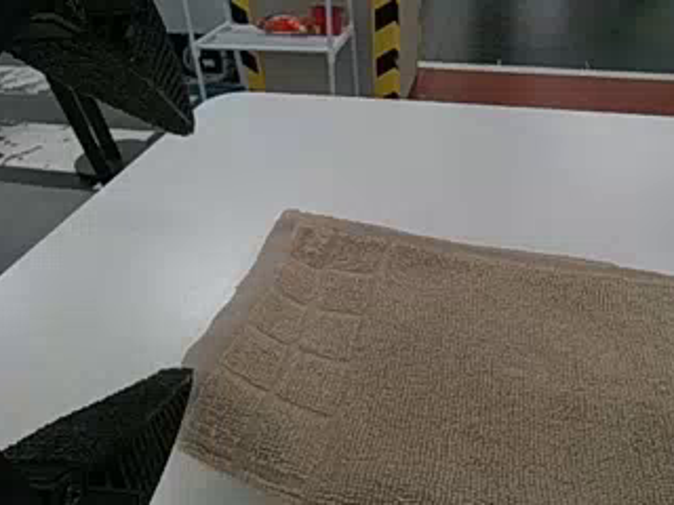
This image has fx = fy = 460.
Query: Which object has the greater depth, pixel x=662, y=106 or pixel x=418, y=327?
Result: pixel x=662, y=106
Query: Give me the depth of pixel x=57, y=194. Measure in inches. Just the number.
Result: 73.4
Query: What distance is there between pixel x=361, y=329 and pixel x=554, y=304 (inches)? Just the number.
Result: 4.2
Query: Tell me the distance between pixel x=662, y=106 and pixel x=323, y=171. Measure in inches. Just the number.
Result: 101.8
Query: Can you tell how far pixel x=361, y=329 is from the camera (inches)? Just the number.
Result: 9.5
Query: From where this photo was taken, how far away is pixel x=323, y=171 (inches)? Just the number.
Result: 14.3
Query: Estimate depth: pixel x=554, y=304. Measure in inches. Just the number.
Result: 9.5
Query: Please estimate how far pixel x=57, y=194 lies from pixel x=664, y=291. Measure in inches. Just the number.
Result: 81.7
